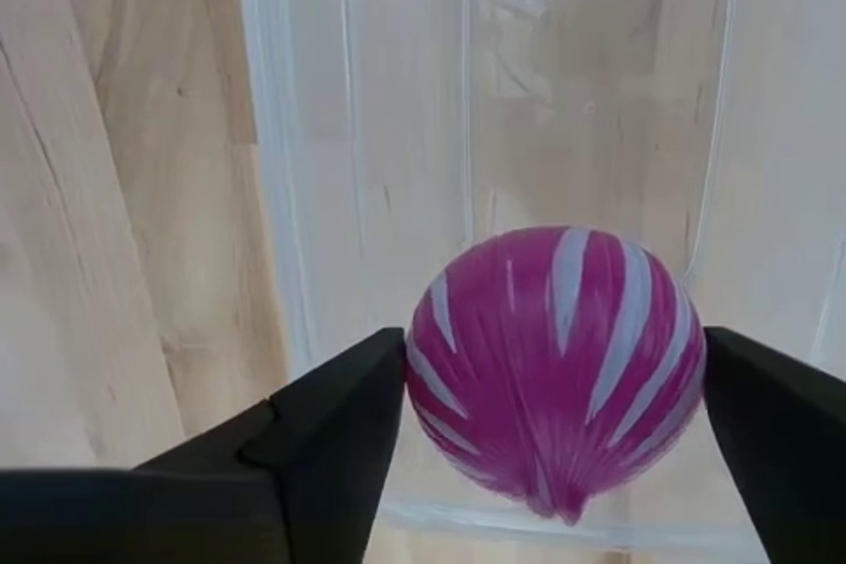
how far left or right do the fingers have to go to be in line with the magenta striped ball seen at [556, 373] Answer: It's 4 mm to the left.
